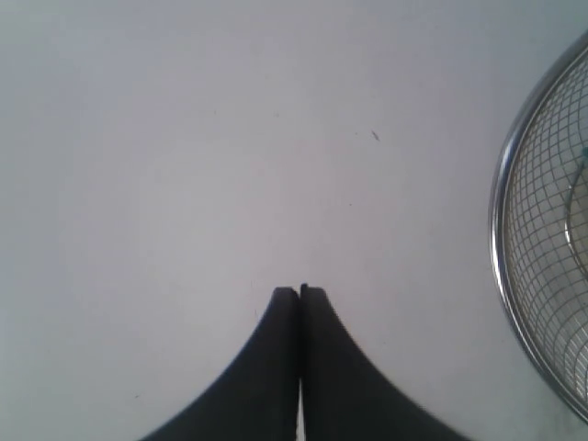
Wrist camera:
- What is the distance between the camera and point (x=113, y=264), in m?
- 0.27 meters
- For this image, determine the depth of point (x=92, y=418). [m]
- 0.28 meters
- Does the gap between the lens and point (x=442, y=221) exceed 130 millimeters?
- yes
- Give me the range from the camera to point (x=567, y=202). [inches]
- 9 inches
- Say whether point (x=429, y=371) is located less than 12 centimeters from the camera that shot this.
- no
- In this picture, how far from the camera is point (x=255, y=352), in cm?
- 8 centimeters
